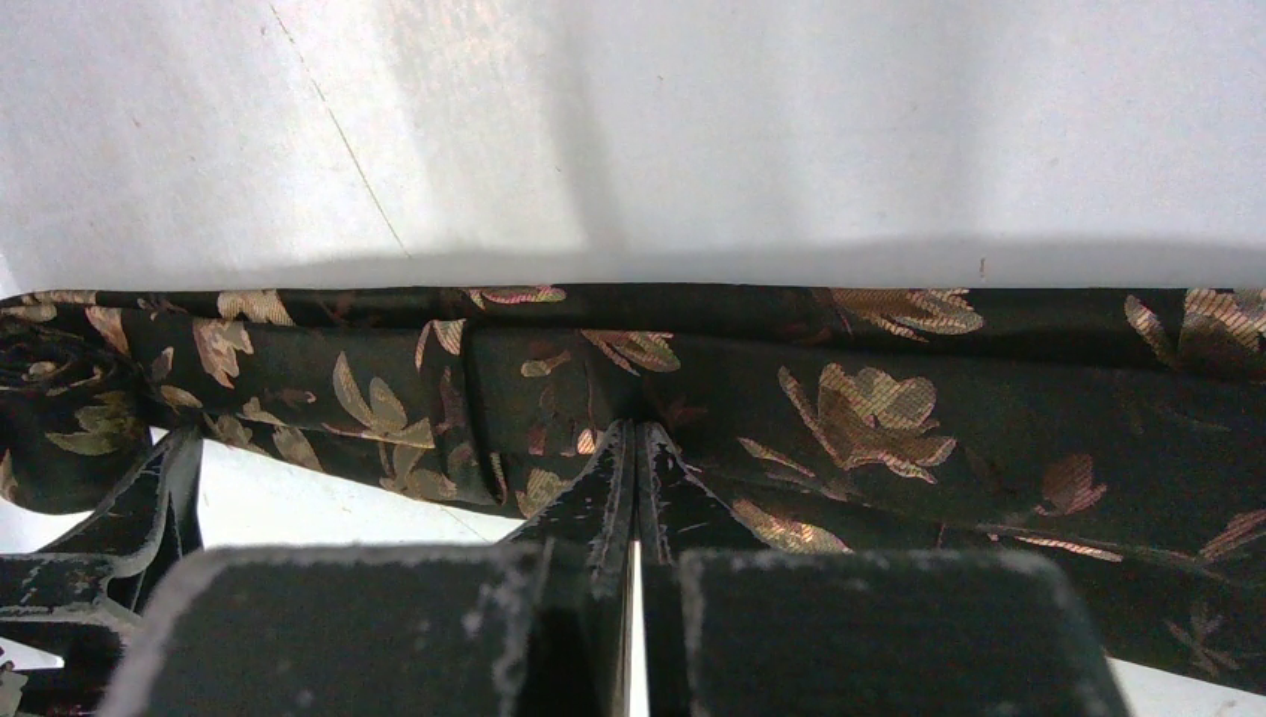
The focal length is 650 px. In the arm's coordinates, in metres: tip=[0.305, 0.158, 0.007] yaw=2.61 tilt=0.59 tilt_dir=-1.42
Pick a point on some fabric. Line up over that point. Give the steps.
Fabric: pixel (886, 417)
Spot straight below the gripper: (645, 424)
Offset right in the image ≈ 0.052 m
Offset up in the image ≈ 0.021 m
Image right, in the arm's axes = (cos(yaw), sin(yaw)) = (cos(2.61), sin(2.61)) = (-0.862, 0.507)
Image up, in the arm's axes = (-sin(yaw), cos(yaw)) = (-0.507, -0.862)
Move = offset right · image right + offset up · image up = 0.052 · (-0.862, 0.507) + 0.021 · (-0.507, -0.862) = (-0.055, 0.008) m
New position = tip + move = (0.305, 0.158) + (-0.055, 0.008) = (0.250, 0.166) m
Length of the move = √((-0.055)² + 0.008²) = 0.056 m
Lined up to begin with (within 0.02 m)? 0.056 ≥ 0.02, so no
